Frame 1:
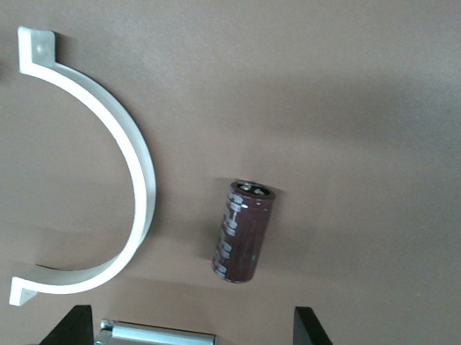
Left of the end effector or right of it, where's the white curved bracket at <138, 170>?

Left

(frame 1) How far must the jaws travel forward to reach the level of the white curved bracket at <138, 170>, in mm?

52 millimeters

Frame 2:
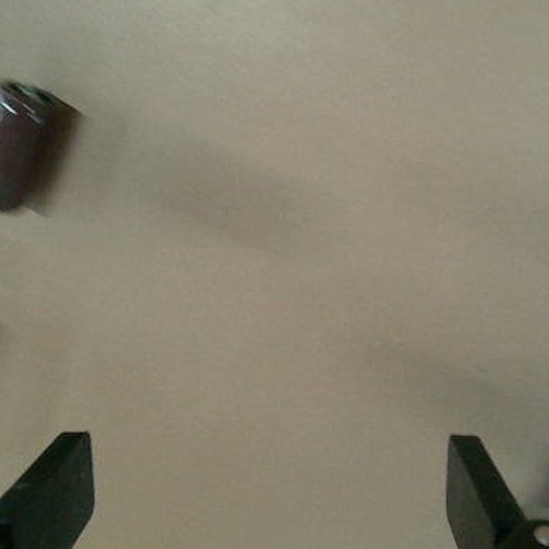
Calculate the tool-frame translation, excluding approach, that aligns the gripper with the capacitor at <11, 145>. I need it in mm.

133 millimeters left, 97 millimeters up

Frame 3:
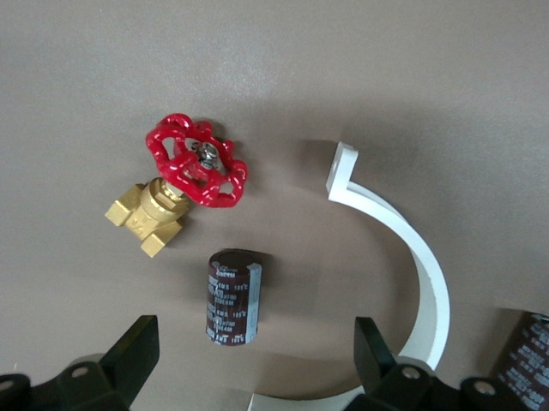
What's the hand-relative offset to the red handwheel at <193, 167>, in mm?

25 millimeters left, 82 millimeters up, 16 millimeters back

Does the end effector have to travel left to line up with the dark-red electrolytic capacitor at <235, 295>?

Yes

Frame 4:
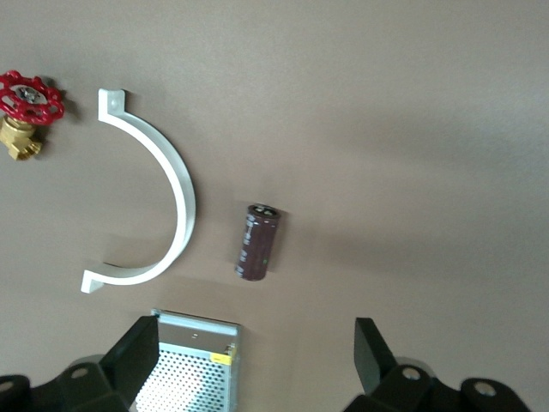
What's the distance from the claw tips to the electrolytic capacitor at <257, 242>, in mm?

120 millimeters

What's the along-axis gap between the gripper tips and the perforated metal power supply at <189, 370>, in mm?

146 millimeters

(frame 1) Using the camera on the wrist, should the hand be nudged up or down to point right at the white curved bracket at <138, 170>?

Up

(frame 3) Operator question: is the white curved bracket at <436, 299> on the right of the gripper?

Yes

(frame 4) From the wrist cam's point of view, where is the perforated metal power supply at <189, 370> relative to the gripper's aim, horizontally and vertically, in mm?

74 millimeters left, 106 millimeters down

